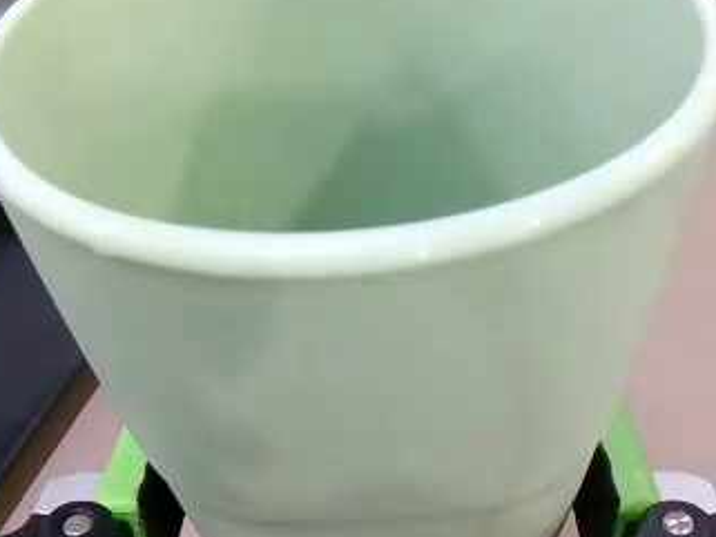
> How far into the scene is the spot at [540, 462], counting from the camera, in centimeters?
About 8.6 cm
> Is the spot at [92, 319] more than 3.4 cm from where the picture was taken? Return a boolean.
True
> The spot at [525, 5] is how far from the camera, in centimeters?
About 10.6 cm
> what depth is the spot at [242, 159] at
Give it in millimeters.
About 124 mm
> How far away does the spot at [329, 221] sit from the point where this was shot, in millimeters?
About 136 mm
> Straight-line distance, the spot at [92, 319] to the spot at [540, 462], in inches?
About 1.9 in
